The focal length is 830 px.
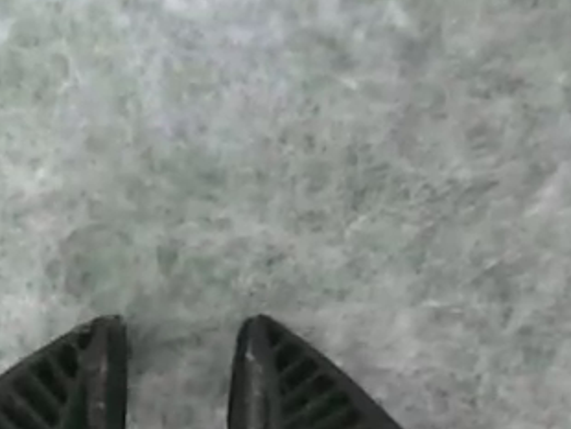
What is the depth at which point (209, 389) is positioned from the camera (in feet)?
0.403

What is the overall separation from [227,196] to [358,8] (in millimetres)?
32

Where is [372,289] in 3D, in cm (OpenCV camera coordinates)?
(1.3, 1.1, 12.5)

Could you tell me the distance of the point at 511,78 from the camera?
0.404 ft

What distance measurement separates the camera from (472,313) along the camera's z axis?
0.129 m

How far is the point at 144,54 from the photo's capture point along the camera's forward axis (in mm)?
112

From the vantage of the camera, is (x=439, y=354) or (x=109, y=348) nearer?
(x=109, y=348)

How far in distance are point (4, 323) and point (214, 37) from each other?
50mm

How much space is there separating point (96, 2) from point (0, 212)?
0.104 ft

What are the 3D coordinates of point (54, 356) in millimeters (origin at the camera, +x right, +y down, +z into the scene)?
(-30, 18, 105)

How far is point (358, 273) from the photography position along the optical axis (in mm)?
124

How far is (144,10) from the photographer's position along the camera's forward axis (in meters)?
0.111

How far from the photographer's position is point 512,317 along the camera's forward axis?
5.13 inches

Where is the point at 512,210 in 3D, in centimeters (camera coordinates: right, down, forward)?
(3.3, -0.1, 12.7)

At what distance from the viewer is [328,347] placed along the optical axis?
0.125 m

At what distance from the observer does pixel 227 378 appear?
123 mm

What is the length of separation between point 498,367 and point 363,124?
4.3 centimetres
